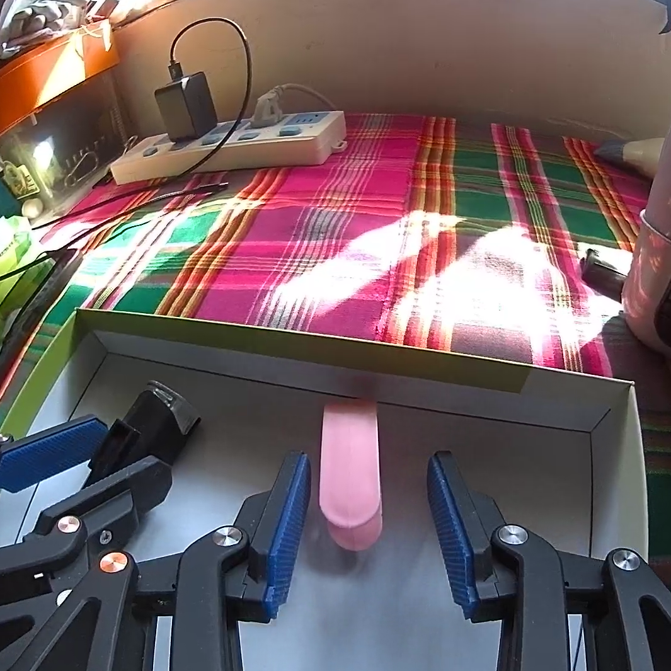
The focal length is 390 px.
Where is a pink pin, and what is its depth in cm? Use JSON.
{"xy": [348, 460], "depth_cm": 11.2}
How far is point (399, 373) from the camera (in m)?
0.130
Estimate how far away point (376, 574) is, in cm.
11.2
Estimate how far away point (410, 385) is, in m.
0.134
